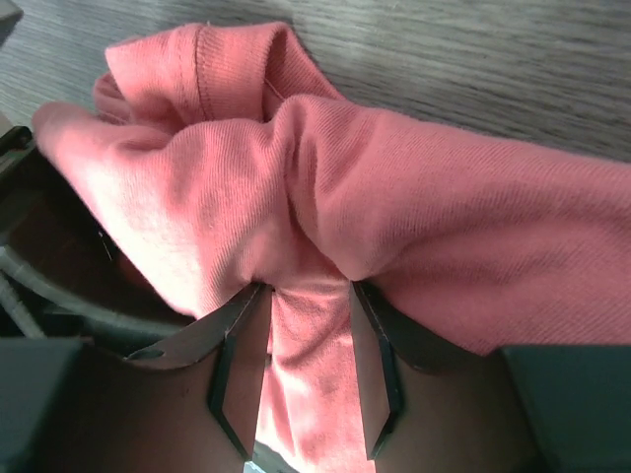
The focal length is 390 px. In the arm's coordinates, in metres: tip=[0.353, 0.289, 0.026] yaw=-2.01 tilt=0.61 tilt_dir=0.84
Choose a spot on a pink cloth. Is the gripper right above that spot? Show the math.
Pink cloth: at (394, 197)
Where the gripper would land: (309, 282)
Error right in the picture ≈ 0.029 m
Error up in the picture ≈ 0.053 m
Picture right, in the arm's axes = (cos(yaw), sin(yaw)) = (cos(-2.01), sin(-2.01)) = (-0.425, -0.905)
Picture up, in the arm's axes = (-sin(yaw), cos(yaw)) = (0.905, -0.425)
Move = error right × picture right + error up × picture up = 0.029 × (-0.425, -0.905) + 0.053 × (0.905, -0.425) = (0.036, -0.049) m
New position = tip + move = (0.353, 0.289) + (0.036, -0.049) = (0.389, 0.240) m
Length of the move = √(0.036² + (-0.049)²) = 0.061 m
Lined up (within 0.02 m)? 0.061 ≥ 0.02, so no
